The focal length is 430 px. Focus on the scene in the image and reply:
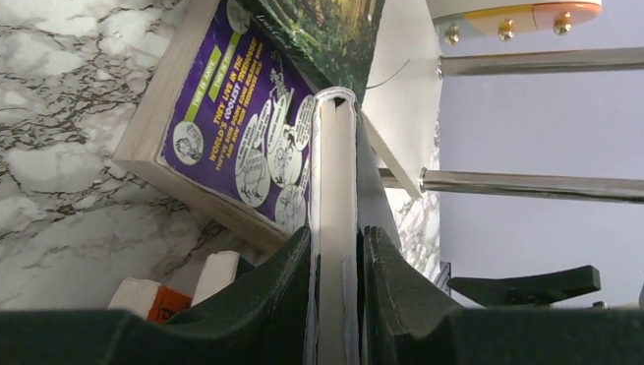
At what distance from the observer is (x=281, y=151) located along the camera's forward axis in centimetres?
31.3

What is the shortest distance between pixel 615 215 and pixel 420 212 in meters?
0.373

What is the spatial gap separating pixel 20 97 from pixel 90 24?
0.161ft

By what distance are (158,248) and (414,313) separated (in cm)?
21.0

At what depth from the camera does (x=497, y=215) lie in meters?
0.844

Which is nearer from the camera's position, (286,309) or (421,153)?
(286,309)

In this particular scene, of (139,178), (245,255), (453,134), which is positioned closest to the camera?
(139,178)

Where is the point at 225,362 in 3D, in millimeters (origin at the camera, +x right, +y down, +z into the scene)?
(-12, 22, 54)

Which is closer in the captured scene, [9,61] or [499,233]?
[9,61]

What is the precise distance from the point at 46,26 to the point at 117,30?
0.034 m

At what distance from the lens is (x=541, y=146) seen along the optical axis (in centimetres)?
77.6

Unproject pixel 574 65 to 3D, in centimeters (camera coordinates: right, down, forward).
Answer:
(29.3, -13.6, 46.8)

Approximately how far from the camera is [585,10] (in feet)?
1.626

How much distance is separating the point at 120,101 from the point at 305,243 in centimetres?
15.1

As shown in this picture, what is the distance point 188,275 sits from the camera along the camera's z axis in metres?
0.273

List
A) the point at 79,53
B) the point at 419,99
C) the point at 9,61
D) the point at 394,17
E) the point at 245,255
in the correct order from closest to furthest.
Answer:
the point at 9,61 < the point at 79,53 < the point at 245,255 < the point at 394,17 < the point at 419,99

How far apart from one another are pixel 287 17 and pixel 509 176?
33.3 cm

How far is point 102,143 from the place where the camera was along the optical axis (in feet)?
0.720

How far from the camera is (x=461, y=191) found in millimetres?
477

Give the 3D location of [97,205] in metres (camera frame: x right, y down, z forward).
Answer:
(-0.109, 0.011, 0.219)

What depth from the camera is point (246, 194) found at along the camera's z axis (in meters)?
0.275

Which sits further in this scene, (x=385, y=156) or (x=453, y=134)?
(x=453, y=134)

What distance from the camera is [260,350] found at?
2.84 inches
